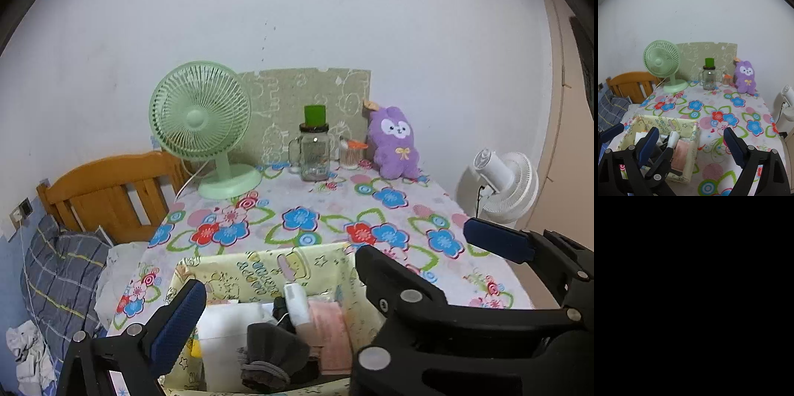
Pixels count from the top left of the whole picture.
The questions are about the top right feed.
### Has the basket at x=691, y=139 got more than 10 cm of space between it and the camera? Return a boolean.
true

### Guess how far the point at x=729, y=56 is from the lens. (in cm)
55 cm

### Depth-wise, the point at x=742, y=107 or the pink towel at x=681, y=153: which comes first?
the pink towel at x=681, y=153

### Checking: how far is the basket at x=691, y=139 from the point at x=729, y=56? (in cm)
57 cm

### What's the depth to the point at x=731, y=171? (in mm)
183 mm

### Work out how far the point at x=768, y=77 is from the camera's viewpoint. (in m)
0.55 m

